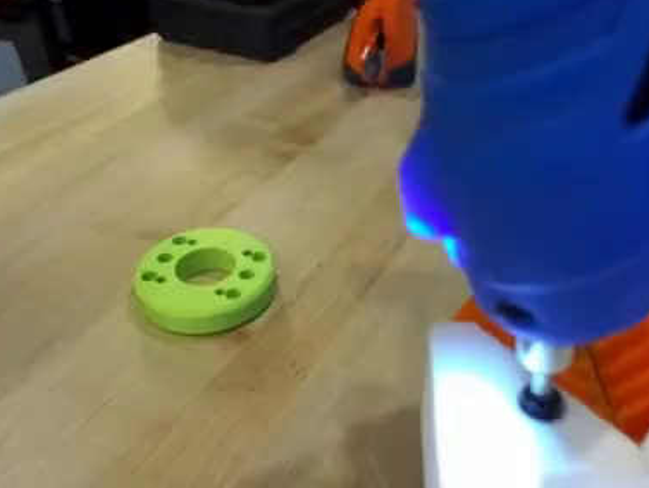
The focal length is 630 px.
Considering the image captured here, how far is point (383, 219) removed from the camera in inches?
19.42

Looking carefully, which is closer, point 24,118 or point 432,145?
point 432,145

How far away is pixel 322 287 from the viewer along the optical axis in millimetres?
430

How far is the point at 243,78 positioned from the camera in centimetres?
71.1

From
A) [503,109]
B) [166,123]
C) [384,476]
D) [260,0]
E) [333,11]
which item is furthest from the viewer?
[333,11]

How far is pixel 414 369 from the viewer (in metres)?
0.37

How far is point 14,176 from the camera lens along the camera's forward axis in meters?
0.55

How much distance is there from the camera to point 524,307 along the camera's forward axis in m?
0.12

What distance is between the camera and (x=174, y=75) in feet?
2.35

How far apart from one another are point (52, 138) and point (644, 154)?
59.0 cm

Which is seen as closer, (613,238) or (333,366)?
(613,238)

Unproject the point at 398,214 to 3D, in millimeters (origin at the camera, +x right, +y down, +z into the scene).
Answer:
(60, -23, 500)

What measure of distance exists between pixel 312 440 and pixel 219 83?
47.3cm

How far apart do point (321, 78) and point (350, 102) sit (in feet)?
0.23

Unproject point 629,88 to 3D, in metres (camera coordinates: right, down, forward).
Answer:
(0.045, -0.023, 0.088)

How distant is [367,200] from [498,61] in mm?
423

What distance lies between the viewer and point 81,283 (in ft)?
1.44

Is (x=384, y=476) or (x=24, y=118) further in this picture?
(x=24, y=118)

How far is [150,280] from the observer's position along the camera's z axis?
1.363ft

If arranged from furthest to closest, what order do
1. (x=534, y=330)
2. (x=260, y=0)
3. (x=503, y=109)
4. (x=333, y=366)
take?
(x=260, y=0)
(x=333, y=366)
(x=534, y=330)
(x=503, y=109)

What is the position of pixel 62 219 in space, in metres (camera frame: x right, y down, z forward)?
(-0.193, -0.018, 0.497)

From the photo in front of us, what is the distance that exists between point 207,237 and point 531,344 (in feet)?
1.16

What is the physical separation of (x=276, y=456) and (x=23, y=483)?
0.12 metres
